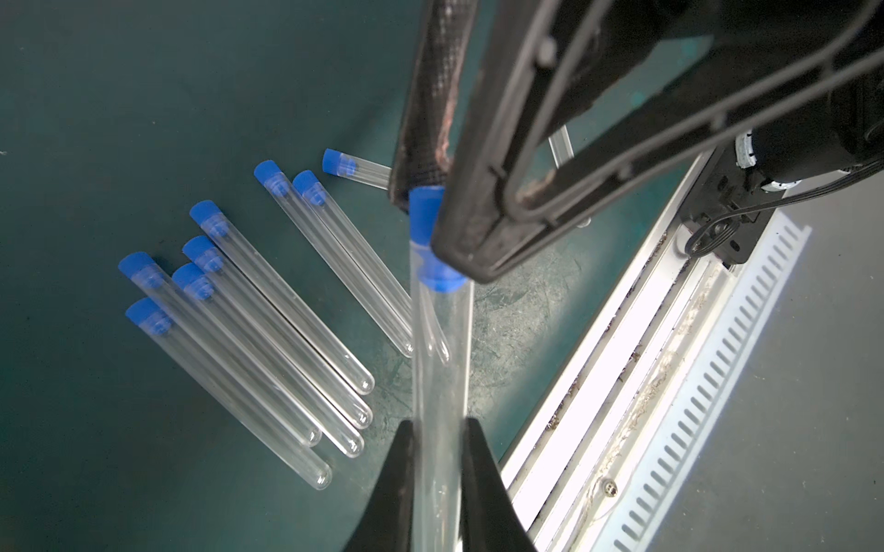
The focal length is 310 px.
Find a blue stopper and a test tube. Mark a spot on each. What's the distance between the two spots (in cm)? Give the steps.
Blue stopper: at (200, 250), depth ~ 19.4 cm
Test tube: at (145, 313), depth ~ 18.8 cm
Gap in the image plane ~ 4.7 cm
Depth gap = 19.4 - 18.8 = 0.6 cm
Distance = sqrt(gap in the image plane**2 + depth gap**2) = sqrt(4.7**2 + 0.6**2) = 4.7 cm
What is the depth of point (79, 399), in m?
0.182
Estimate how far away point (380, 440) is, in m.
0.209
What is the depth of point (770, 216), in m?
0.264
